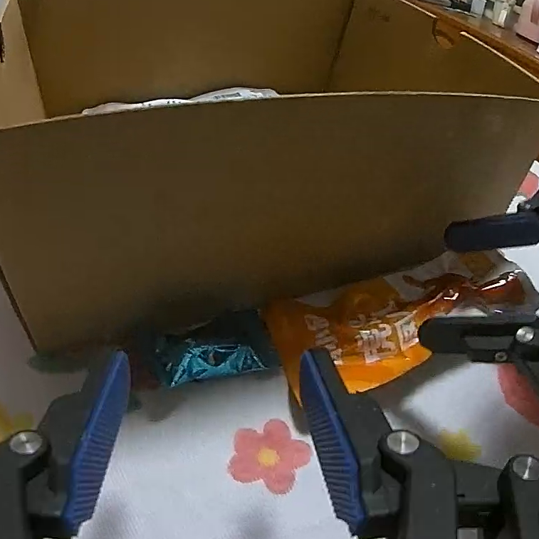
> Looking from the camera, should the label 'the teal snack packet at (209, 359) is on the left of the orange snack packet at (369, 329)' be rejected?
no
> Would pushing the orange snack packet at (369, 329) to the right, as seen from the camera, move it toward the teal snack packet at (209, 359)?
no
